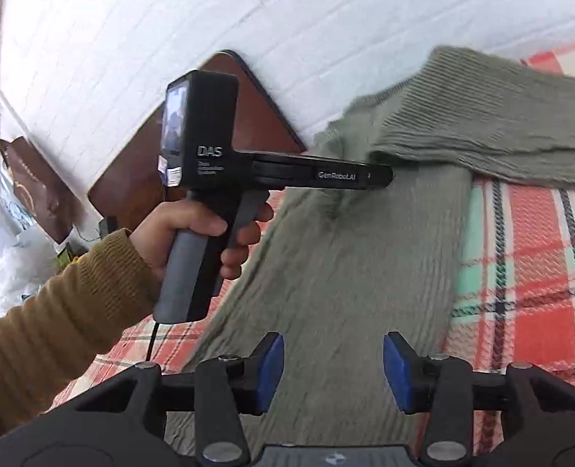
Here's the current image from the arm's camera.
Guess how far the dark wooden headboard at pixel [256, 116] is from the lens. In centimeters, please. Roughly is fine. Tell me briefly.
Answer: Its depth is about 69 cm.
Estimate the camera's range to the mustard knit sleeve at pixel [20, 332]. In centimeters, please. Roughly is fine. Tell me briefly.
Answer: Estimated at 27 cm.
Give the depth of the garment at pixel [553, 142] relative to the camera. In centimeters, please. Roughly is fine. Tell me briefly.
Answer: Somewhere near 24 cm.
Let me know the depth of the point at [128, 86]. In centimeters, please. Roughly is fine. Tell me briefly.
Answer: That's 79 cm.
